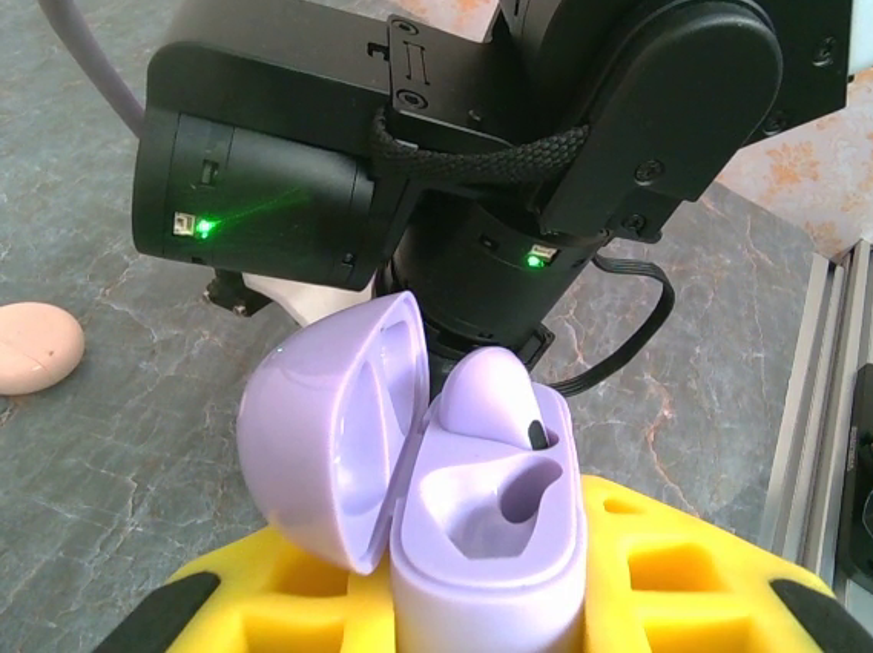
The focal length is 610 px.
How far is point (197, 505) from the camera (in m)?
0.275
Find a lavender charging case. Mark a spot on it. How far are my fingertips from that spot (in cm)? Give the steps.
Where the fingertips would meet: at (491, 509), depth ≈ 9.4 cm
Lavender charging case: at (353, 468), depth ≈ 6.7 cm
Ahead = object depth - fingertip depth = 6.7 - 9.4 = -2.7 cm
Right of the fingertips ≈ -1.6 cm
Down from the fingertips ≈ -1.4 cm
Straight-line distance = √(ahead² + right² + down²) = √((-2.7)² + (-1.6)² + (-1.4)²) = 3.4 cm
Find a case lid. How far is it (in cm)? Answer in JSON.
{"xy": [332, 406], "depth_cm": 6.1}
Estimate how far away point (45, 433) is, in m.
0.277
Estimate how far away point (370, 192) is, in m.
0.149
